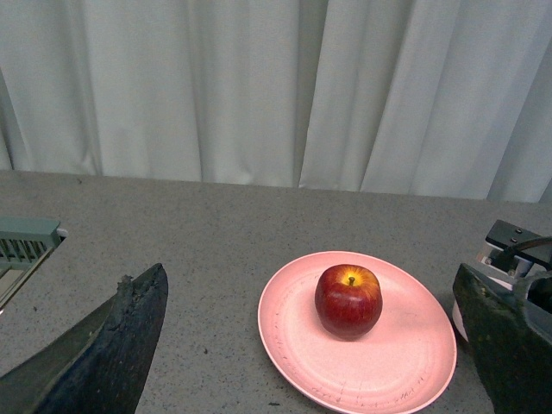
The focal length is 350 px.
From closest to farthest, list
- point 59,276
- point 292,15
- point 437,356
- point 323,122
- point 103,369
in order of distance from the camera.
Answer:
point 103,369 < point 437,356 < point 59,276 < point 292,15 < point 323,122

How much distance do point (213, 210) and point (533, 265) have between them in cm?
46.9

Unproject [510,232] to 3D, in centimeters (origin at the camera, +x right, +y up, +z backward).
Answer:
(23.1, -2.0, -33.6)

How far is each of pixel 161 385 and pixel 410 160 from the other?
0.561 meters

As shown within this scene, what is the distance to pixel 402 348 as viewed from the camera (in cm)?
39.2

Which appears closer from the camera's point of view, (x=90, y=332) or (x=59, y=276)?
(x=90, y=332)

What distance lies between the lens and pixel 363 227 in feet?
1.976

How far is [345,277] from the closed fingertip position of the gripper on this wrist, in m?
0.301

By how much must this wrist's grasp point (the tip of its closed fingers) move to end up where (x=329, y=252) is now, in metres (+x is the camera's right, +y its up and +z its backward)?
(0.068, -0.039, -0.392)

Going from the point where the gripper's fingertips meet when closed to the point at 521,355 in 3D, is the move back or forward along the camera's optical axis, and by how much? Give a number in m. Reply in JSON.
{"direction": "back", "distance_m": 0.027}

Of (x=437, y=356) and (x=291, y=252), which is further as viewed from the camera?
(x=291, y=252)

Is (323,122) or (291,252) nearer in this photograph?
(291,252)

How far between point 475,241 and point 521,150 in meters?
0.232

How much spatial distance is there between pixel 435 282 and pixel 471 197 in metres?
0.303

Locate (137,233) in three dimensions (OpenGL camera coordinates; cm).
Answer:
(-22.5, -3.4, -55.9)

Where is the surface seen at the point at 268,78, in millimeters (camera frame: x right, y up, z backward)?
(-12, 228, -585)

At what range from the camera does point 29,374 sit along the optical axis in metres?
0.061

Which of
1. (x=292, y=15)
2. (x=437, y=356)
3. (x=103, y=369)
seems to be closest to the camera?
(x=103, y=369)

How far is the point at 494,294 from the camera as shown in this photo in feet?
0.272

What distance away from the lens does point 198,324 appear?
41.3 cm

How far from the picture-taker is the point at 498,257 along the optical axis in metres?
0.324

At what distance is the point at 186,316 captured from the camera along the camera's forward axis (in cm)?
42.3

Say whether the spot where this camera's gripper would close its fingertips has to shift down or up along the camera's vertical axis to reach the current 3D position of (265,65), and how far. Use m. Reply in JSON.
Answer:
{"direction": "up", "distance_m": 0.263}

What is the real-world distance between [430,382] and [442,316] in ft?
0.284

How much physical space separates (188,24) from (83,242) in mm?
387

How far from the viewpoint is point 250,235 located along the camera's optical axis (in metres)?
0.569

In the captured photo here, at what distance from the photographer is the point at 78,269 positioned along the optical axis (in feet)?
1.595
